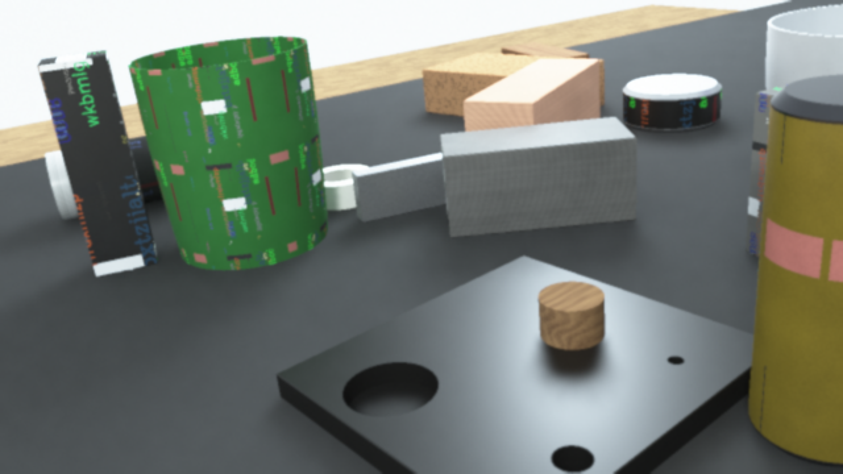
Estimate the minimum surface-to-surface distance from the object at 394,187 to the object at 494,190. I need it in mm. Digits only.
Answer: 10
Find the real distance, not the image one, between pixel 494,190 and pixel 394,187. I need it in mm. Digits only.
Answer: 85
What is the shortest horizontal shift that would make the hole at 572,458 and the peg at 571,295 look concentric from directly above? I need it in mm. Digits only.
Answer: 91
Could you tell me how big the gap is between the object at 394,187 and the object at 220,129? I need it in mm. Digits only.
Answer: 21
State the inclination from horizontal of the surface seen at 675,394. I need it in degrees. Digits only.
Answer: 0
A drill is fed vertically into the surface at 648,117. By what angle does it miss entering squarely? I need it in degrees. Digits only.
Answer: 90
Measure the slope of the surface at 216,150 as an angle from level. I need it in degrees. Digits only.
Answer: 88
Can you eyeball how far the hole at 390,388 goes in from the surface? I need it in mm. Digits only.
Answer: 11
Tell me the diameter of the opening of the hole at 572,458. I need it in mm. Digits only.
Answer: 16
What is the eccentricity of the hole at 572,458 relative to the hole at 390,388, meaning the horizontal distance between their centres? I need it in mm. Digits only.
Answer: 89
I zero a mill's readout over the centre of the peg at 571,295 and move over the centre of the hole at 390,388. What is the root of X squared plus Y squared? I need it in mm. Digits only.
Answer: 91
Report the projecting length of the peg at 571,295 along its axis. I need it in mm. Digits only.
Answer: 20
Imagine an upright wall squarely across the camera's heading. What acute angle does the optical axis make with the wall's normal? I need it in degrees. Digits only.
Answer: 22
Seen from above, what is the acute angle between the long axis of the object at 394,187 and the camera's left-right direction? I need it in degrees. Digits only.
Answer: 20
